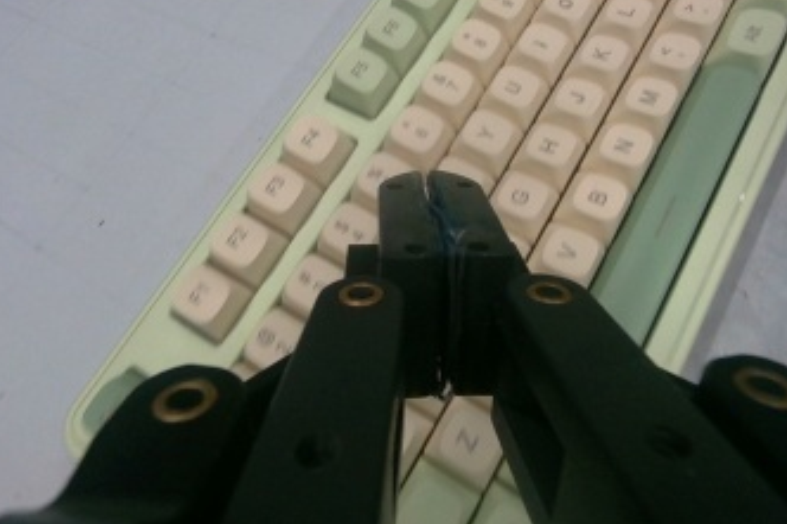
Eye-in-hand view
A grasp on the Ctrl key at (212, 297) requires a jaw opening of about two centimetres.
